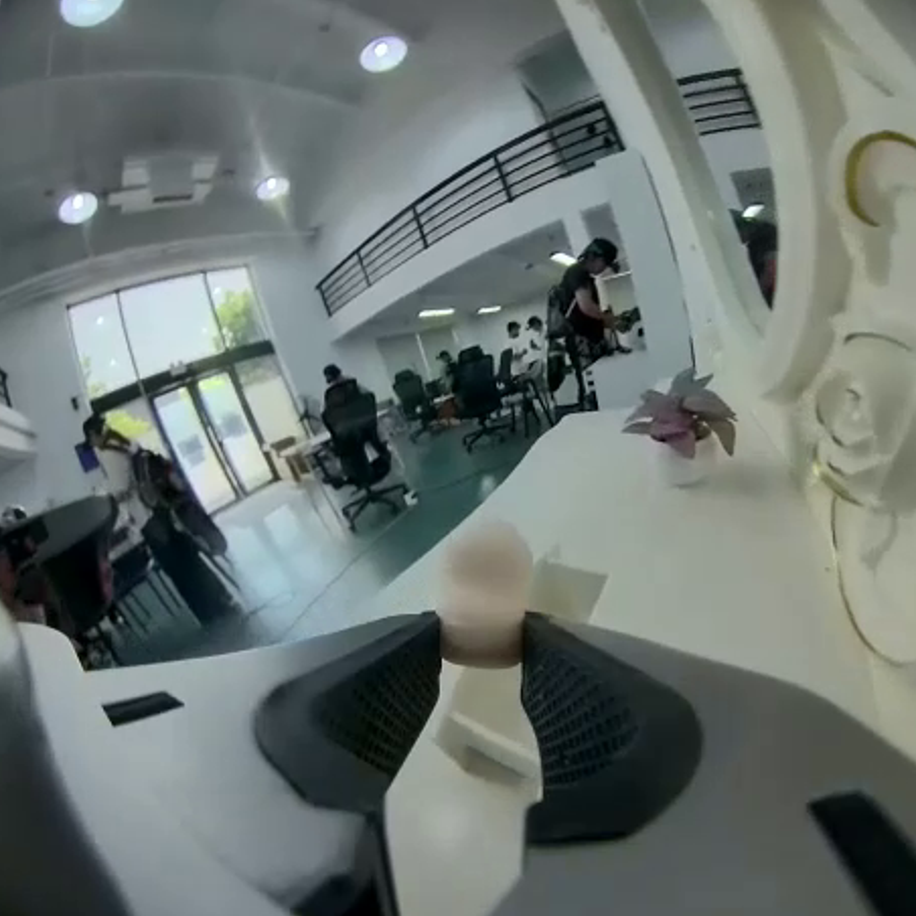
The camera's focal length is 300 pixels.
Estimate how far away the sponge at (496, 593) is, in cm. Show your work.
Real size ≈ 3.4 cm
Edges: (437, 589), (530, 596)
Size in the image = √((530 − 437)² + (596 − 589)²) = 93 px
Distance from the camera = focal length × real size ÷ size in the image = 300 × 3.4 ÷ 93 = 11.0 cm
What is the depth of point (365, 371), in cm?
593.5
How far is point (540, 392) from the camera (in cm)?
347.2
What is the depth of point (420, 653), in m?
0.09
